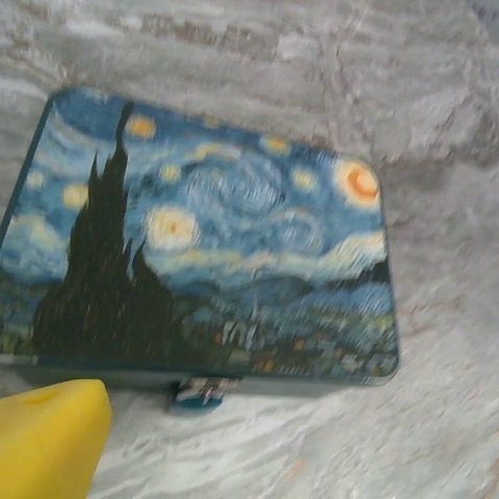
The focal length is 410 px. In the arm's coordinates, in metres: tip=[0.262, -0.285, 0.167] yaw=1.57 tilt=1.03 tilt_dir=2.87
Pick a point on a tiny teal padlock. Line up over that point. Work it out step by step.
Tiny teal padlock: pixel (200, 394)
Going straight down, the gripper lands at: (197, 449)
Error right in the picture: about -0.008 m
Error up in the picture: about 0.020 m
Picture right, in the arm's axes = (cos(yaw), sin(yaw)) = (cos(1.57), sin(1.57)) = (0.001, 1.000)
Picture up, in the arm's axes = (-sin(yaw), cos(yaw)) = (-1.000, 0.001)
Move = error right * picture right + error up * picture up = -0.008 * (0.001, 1.000) + 0.020 * (-1.000, 0.001) = (-0.020, -0.008) m
New position = tip + move = (0.262, -0.285) + (-0.020, -0.008) = (0.242, -0.293) m
Distance to move = sqrt((-0.020)^2 + (-0.008)^2) = 0.022 m
Lined up before moving (within 0.02 m)? 0.022 >= 0.02, so no
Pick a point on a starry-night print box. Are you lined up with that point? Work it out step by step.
Starry-night print box: pixel (208, 228)
Going straight down, the gripper lands at: (197, 449)
Error right in the picture: about -0.020 m, ignoring height (the point only appears right of the landing spot because of the viewpoint)
Error up in the picture: about 0.085 m
Picture right, in the arm's axes = (cos(yaw), sin(yaw)) = (cos(1.57), sin(1.57)) = (0.001, 1.000)
Picture up, in the arm's axes = (-sin(yaw), cos(yaw)) = (-1.000, 0.001)
Move = error right * picture right + error up * picture up = -0.020 * (0.001, 1.000) + 0.085 * (-1.000, 0.001) = (-0.085, -0.020) m
New position = tip + move = (0.262, -0.285) + (-0.085, -0.020) = (0.177, -0.305) m
Distance to move = sqrt((-0.085)^2 + (-0.020)^2) = 0.087 m
Lined up (within 0.02 m)? 0.087 >= 0.02, so no
